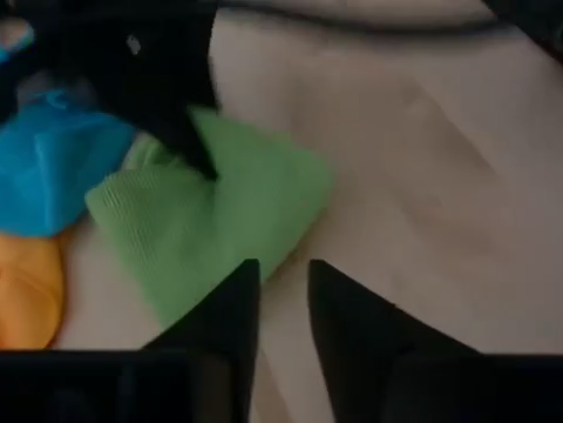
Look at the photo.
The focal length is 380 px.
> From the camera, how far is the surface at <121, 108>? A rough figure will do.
160mm
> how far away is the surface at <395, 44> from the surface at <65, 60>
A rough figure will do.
183mm
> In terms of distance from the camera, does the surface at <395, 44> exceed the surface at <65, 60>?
Yes
